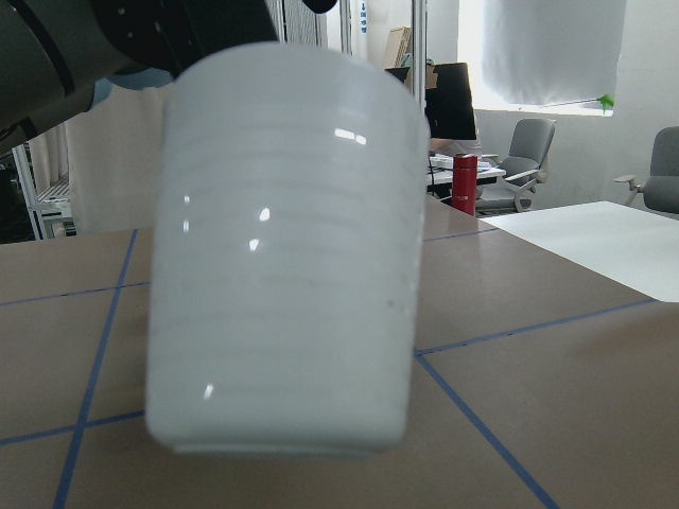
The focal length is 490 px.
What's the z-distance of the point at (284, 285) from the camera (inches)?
4.3 inches
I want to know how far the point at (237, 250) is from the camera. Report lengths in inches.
4.4 inches
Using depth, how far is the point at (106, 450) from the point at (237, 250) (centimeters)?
48.0 centimeters
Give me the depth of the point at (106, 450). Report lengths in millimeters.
494 millimeters
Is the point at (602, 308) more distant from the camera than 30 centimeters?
Yes
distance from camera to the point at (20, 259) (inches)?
42.1 inches
